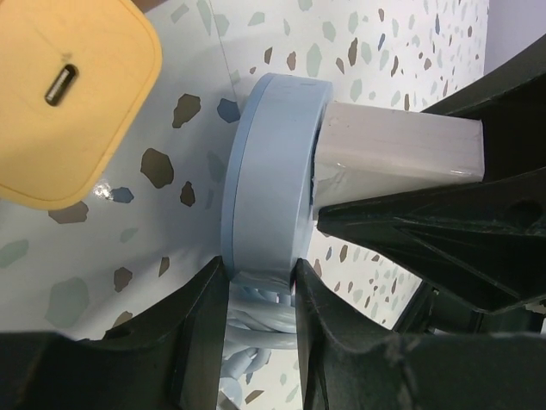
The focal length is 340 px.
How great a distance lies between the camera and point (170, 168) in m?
0.158

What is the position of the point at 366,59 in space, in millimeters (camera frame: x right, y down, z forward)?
(74, -115, 265)

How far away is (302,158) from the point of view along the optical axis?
115 millimetres

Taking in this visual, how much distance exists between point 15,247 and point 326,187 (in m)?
0.114

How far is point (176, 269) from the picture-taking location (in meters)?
0.170

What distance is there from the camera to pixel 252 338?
160 mm

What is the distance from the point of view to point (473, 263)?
120 mm

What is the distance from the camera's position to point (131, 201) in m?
0.147

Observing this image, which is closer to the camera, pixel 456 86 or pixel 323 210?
pixel 323 210

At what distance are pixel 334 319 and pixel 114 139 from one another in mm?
64

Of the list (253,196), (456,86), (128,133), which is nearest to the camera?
(253,196)

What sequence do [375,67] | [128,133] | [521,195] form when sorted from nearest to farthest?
[521,195]
[128,133]
[375,67]

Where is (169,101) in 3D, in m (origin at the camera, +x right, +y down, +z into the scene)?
(-0.046, -0.046, 0.151)

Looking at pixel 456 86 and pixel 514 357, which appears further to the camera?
pixel 456 86

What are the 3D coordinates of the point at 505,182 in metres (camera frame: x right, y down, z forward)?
(0.068, -0.007, 0.096)

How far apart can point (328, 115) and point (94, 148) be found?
0.083 metres

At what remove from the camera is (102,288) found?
14.4 cm

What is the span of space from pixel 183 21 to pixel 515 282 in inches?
6.69

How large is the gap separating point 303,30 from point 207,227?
0.438 ft

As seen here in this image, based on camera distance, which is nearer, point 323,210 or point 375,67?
point 323,210

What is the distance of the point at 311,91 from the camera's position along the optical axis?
128 millimetres

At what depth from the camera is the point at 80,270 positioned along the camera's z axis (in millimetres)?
136

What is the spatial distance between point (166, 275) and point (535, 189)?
0.495 feet
